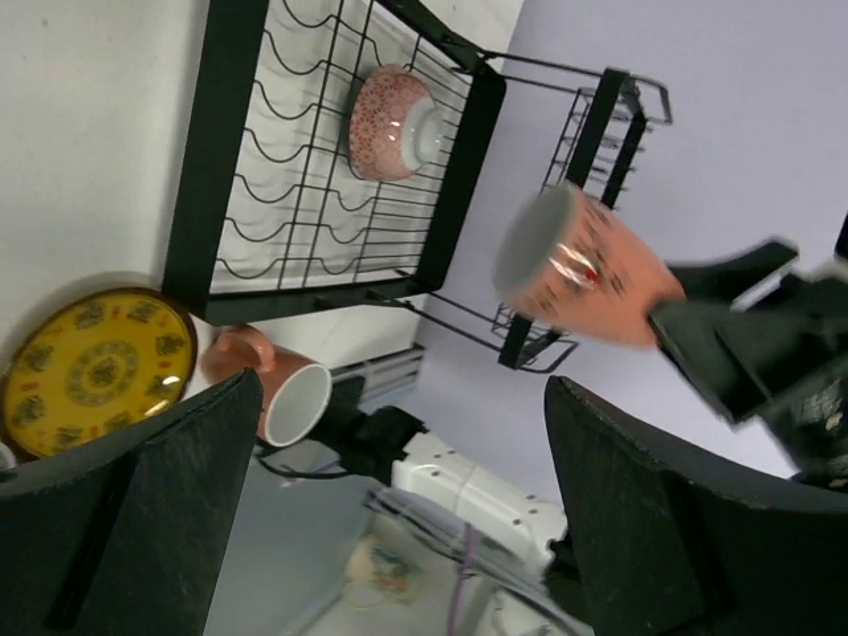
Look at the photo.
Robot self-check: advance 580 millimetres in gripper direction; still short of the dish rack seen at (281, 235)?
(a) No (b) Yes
a

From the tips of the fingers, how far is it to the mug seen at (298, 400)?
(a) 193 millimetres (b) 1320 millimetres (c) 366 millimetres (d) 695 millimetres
c

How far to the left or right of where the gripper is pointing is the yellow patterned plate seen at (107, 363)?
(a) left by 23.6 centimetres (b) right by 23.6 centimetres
a

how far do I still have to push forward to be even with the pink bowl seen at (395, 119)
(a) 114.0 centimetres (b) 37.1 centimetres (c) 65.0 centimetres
b

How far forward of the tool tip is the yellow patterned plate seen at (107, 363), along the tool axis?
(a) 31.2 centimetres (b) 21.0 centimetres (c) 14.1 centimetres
c

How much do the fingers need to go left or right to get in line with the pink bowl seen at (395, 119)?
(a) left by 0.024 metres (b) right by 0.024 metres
a

